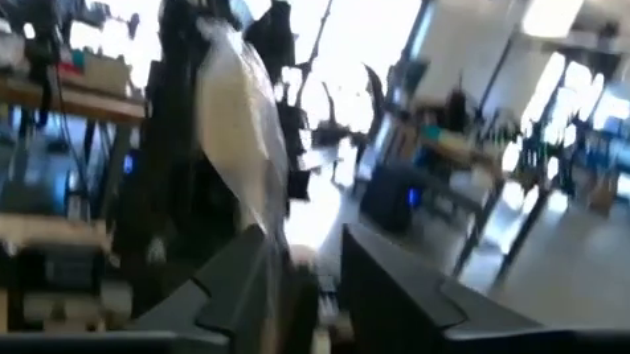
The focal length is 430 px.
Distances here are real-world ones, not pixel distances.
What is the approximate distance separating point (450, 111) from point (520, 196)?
38.62 inches

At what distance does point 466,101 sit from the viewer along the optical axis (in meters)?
4.269

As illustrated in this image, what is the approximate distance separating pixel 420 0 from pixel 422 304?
5090 mm

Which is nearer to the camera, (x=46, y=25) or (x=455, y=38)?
(x=46, y=25)

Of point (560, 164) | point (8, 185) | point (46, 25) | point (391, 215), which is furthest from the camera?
point (560, 164)

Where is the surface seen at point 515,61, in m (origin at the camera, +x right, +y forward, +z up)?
(1.992, 4.483, 1.160)

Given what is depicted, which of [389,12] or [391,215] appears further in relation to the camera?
[389,12]

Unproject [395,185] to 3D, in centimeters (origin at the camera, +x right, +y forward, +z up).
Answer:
(65.8, 368.4, -7.0)

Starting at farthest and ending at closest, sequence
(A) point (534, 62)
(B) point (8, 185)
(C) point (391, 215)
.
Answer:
(A) point (534, 62) > (C) point (391, 215) > (B) point (8, 185)

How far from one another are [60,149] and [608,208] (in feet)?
17.741

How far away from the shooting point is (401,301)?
0.072 metres

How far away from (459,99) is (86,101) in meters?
3.662

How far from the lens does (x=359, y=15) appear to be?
4772mm

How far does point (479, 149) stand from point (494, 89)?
3.468ft

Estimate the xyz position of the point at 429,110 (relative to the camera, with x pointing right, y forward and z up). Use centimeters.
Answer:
(108.4, 423.9, 64.2)

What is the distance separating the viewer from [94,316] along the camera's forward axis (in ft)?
0.607

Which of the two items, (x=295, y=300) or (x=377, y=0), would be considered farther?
(x=377, y=0)

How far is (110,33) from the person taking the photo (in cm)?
364.8

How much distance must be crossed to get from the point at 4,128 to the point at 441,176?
10.931 feet

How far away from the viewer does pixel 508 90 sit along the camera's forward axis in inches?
178.76

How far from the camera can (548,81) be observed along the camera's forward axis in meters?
4.731

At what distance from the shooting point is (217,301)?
65 mm

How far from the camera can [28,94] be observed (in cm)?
126.1
